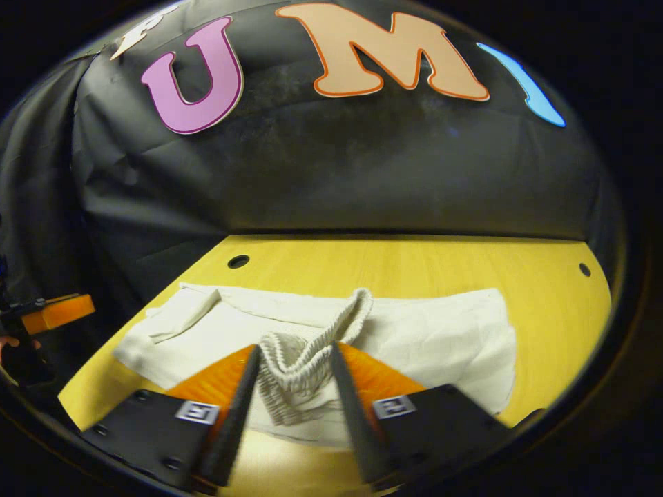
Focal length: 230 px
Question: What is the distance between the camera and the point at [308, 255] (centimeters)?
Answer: 51.5 centimetres

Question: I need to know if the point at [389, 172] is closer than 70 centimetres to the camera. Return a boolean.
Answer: True

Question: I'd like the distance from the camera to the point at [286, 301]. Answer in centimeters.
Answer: 34.8 centimetres

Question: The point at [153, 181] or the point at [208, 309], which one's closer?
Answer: The point at [208, 309]

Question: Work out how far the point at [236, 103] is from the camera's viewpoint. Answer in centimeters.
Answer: 33.1 centimetres

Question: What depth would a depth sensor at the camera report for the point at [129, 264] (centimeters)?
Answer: 51.0 centimetres

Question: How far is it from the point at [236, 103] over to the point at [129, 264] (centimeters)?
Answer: 65.6 centimetres

